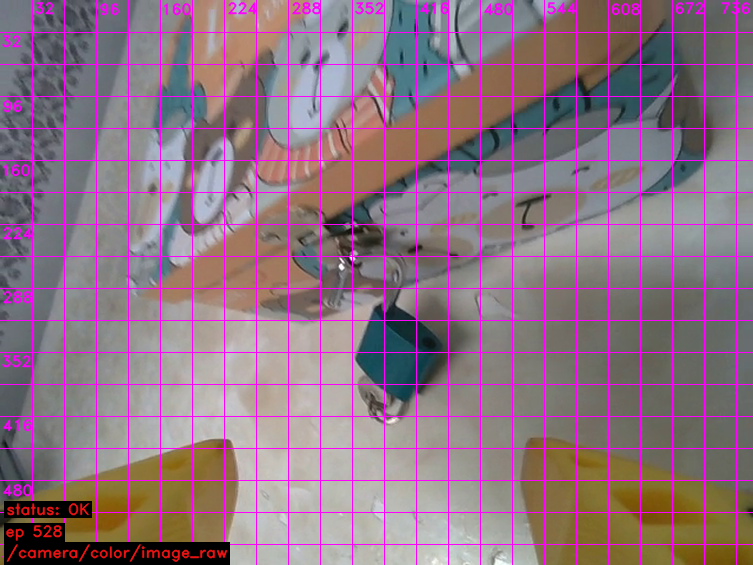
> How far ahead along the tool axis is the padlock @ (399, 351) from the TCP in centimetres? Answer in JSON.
{"answer_cm": 5.0}
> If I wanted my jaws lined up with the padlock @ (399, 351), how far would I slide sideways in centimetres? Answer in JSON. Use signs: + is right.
{"right_cm": 0.6}
